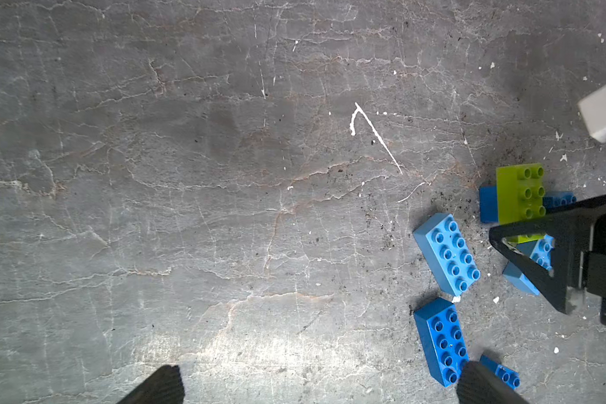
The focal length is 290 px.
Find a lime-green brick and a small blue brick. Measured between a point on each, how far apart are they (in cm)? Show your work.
Lime-green brick: at (519, 185), depth ~ 24.9 cm
Small blue brick: at (439, 239), depth ~ 24.5 cm
Offset in the image plane ~ 8.3 cm
Depth offset = 24.9 - 24.5 = 0.4 cm
Distance = sqrt(offset in the image plane**2 + depth offset**2) = sqrt(8.3**2 + 0.4**2) = 8.3 cm
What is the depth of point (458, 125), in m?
0.27
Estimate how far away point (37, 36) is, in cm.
17.3
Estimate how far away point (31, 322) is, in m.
0.18
